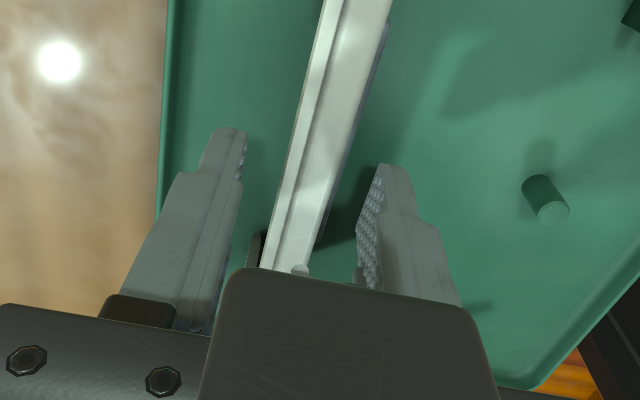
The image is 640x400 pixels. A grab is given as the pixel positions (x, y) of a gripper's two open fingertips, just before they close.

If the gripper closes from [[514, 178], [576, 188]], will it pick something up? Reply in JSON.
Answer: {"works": true}

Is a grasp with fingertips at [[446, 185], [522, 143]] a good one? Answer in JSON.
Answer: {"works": false, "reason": "misses"}

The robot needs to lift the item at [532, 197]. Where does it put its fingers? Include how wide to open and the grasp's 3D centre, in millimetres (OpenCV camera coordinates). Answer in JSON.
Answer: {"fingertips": [[503, 210], [579, 171]], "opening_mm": 36, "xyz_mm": [101, -4, 216]}

